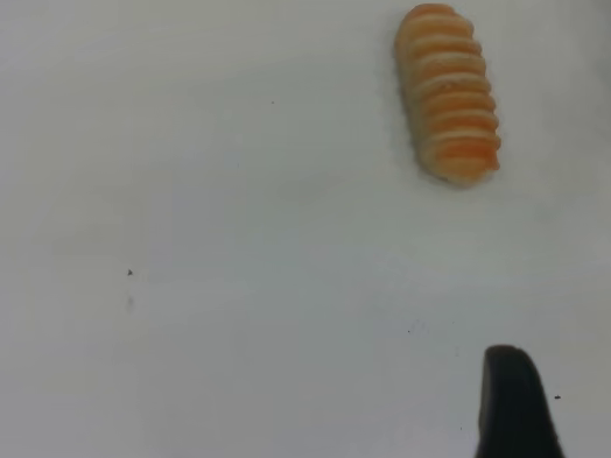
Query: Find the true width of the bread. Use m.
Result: 0.067 meters
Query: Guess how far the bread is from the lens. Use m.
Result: 0.509 meters
